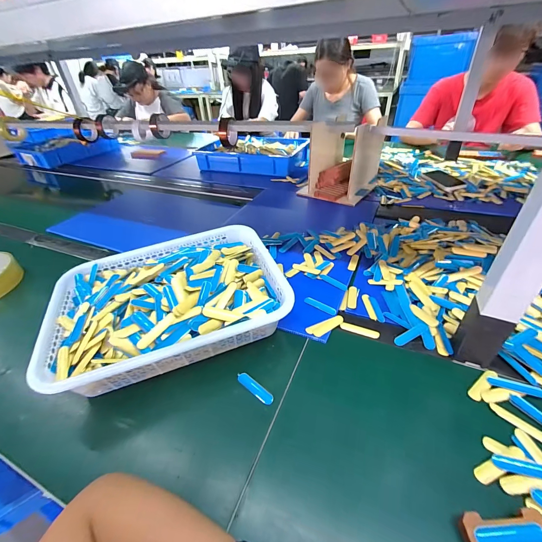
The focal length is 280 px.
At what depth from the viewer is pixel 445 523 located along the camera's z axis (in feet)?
0.929

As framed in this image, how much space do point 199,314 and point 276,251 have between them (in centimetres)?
29.5

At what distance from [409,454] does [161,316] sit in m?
0.366

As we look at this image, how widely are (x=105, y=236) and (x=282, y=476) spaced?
983 millimetres

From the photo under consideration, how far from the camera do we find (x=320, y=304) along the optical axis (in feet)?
1.695

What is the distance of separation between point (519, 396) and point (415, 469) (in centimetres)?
18.1

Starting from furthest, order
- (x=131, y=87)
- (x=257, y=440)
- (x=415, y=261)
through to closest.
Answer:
(x=131, y=87)
(x=415, y=261)
(x=257, y=440)

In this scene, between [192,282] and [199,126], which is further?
[199,126]

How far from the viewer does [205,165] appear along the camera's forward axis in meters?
1.199

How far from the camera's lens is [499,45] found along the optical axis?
3.769 ft

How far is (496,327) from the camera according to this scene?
36.3cm

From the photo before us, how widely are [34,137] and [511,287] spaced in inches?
94.07

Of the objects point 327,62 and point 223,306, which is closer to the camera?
point 223,306

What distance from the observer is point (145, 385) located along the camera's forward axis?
425 mm

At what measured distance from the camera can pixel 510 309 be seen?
33.4 centimetres

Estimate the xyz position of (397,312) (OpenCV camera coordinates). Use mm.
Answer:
(221, 73, 495)

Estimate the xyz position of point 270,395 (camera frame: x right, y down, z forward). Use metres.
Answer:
(0.000, 0.173, 0.392)

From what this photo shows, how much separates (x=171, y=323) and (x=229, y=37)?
189.9 cm

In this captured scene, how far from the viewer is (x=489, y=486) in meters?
0.299

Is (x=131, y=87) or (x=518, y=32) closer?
(x=518, y=32)

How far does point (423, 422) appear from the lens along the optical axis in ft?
1.160

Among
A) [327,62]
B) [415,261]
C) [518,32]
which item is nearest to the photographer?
[415,261]

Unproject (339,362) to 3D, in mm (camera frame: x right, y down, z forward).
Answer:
(103, 138, 424)
